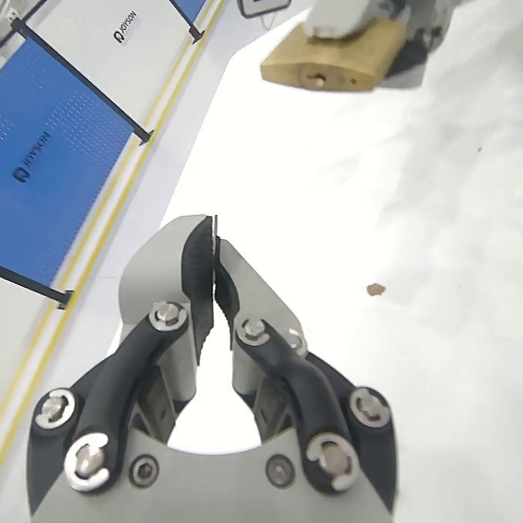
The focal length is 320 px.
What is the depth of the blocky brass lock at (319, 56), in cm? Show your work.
Actual span ≈ 4.4 cm
Endpoints: (266, 56), (394, 56)
Span in the image = 394 - 266 = 128 px
Depth = focal length · actual span / span in the image = 320 · 4.4 / 128 = 11.0 cm
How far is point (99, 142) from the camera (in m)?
2.363
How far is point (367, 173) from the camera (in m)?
0.319
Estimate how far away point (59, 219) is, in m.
2.121
